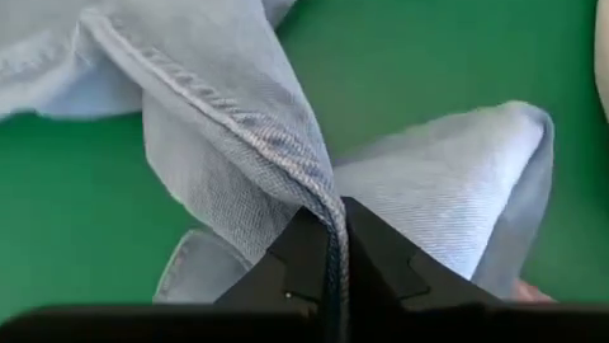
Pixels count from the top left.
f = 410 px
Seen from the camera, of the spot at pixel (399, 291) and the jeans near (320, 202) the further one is the jeans near (320, 202).
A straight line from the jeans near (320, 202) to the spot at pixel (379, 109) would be 21.1 cm long.
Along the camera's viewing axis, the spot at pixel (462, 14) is 29.6 cm out.
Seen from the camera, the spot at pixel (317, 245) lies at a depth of 7.4 cm.
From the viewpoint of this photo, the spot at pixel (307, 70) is 29.8 cm away.
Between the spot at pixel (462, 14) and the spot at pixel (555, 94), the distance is 8.6 cm.
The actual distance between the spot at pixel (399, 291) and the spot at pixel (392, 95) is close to 24.6 cm.
